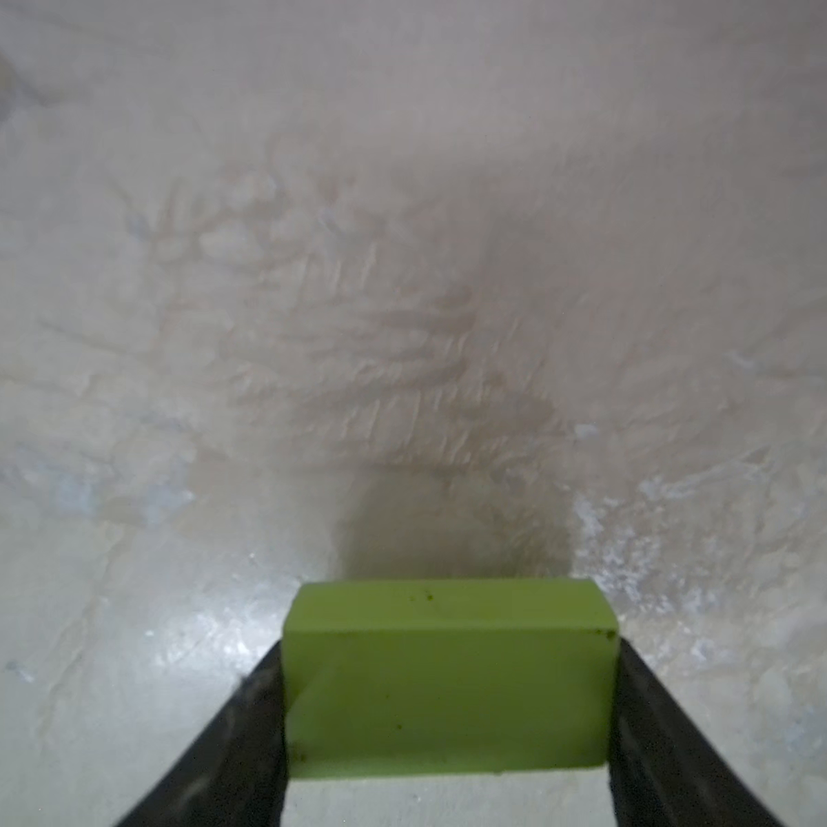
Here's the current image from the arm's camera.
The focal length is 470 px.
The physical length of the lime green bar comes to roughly 5.9 cm.
